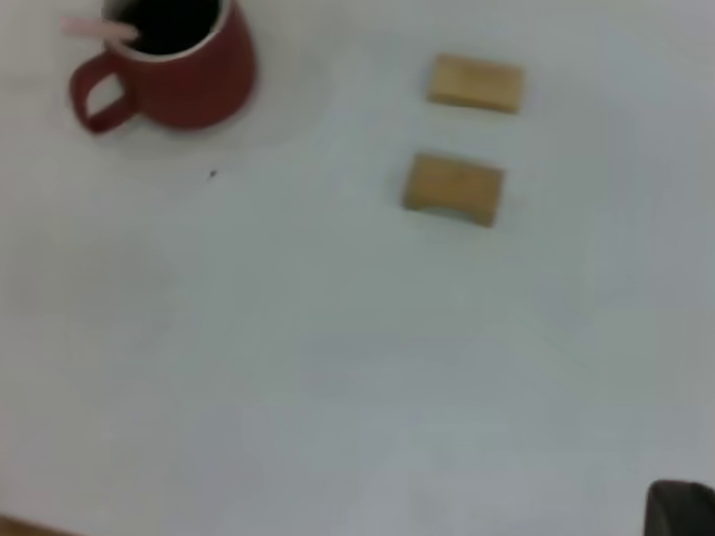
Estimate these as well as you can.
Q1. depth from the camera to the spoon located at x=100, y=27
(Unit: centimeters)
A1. 59.0 cm

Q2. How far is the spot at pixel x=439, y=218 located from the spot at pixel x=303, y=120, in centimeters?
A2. 11.8 cm

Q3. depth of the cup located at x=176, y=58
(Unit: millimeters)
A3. 585 mm

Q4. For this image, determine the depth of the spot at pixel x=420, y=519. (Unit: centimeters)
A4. 57.1 cm

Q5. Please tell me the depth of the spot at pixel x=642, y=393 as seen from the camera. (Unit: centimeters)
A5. 59.2 cm

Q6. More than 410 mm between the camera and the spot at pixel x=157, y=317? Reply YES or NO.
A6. YES

